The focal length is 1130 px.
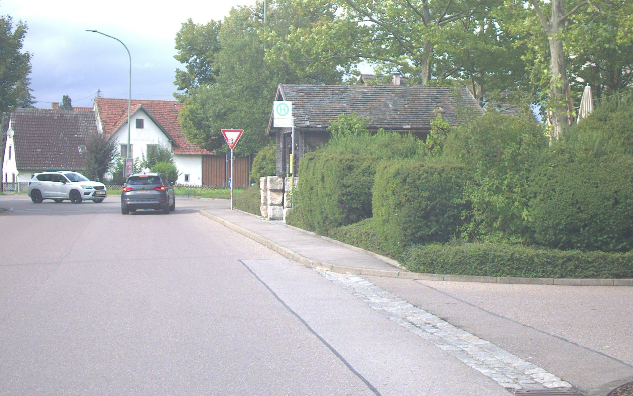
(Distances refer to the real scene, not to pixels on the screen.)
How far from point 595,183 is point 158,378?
8.23 metres

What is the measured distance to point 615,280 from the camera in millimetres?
15057

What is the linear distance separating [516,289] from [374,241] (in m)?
5.32

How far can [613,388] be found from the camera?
8177mm

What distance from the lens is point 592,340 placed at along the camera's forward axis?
410 inches

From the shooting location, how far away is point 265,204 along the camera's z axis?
3632 cm

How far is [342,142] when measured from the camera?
83.7 ft

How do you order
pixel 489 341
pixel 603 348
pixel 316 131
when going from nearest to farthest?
pixel 603 348, pixel 489 341, pixel 316 131

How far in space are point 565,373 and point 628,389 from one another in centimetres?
121

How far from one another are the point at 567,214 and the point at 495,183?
119 centimetres

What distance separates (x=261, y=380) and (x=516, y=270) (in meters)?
7.61

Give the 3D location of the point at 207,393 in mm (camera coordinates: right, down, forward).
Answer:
(-754, 1402, 7994)

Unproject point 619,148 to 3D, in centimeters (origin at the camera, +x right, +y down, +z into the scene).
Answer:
(419, -61, 1551)

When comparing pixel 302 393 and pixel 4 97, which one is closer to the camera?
pixel 302 393

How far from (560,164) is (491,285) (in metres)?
1.89

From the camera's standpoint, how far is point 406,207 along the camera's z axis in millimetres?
16779

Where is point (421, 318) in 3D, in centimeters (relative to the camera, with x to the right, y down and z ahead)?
(117, 134, 1232)

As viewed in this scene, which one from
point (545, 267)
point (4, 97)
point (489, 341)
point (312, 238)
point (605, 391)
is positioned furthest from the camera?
point (4, 97)

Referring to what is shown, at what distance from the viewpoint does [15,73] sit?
4303 cm

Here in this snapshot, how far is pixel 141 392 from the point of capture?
316 inches

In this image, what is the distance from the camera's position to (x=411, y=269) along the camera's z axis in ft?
54.6

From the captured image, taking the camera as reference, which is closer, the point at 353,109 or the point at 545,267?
the point at 545,267

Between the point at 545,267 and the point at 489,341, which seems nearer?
the point at 489,341
